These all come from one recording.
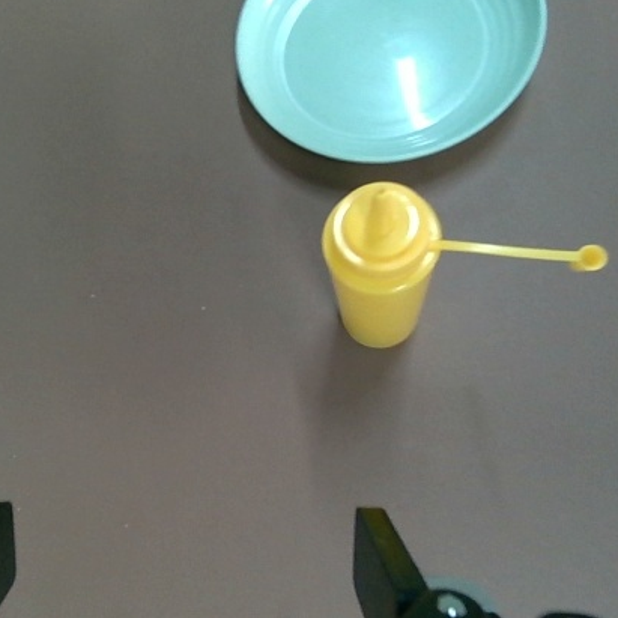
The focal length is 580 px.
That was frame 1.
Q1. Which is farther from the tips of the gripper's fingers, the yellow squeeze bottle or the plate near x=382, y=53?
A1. The plate.

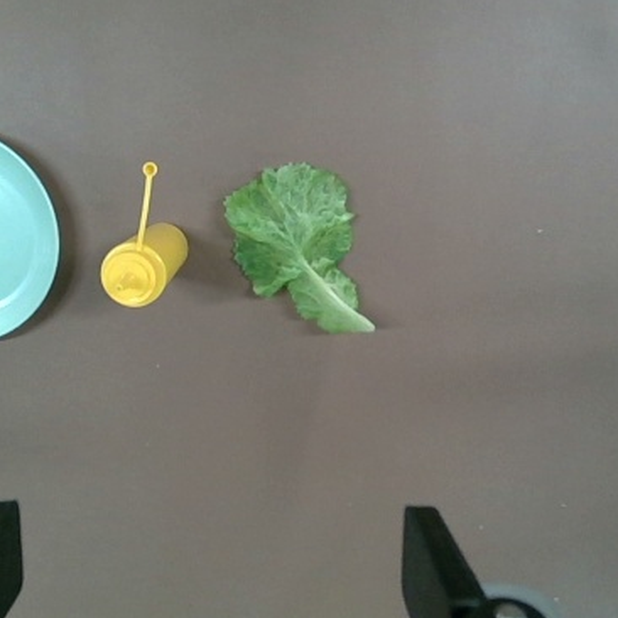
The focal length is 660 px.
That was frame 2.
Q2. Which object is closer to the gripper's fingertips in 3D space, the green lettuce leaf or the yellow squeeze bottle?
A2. The yellow squeeze bottle.

